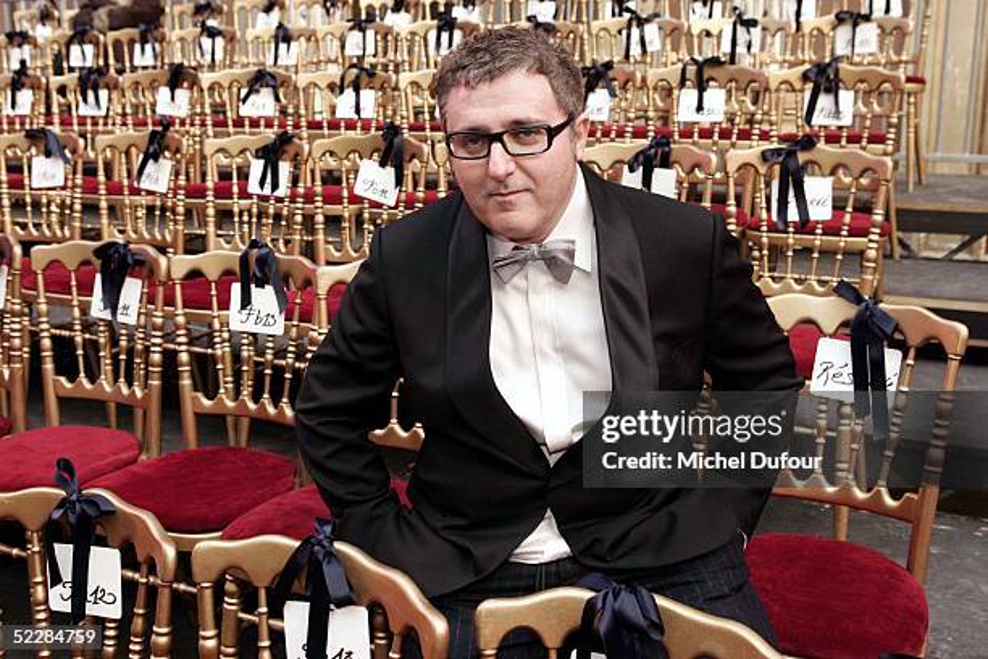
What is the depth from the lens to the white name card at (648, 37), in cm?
489.5
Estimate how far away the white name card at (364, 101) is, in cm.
420.7
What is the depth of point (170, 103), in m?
4.656
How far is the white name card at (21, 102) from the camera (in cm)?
478.5
